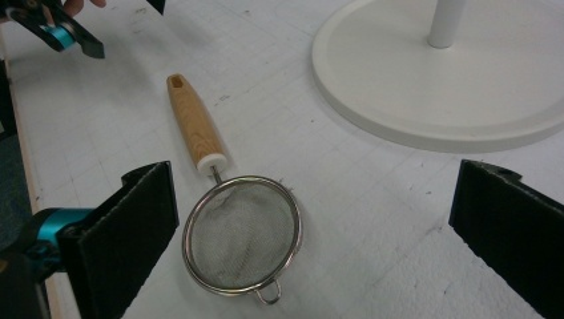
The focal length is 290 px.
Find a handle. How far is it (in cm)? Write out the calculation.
Pixel: (190, 112)
Endpoints: (181, 129), (209, 117)
Size in pixels = sqrt((209 - 181)**2 + (129 - 117)**2) = 30 px
Real size ~ 2.2 cm
Distance from the camera = focal length * real size / size in pixels = 290 * 2.2 / 30 = 21.3 cm
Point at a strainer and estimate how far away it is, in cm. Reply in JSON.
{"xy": [241, 238], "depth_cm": 17.2}
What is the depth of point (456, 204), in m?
0.092
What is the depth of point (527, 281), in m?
0.070
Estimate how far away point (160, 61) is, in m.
0.303
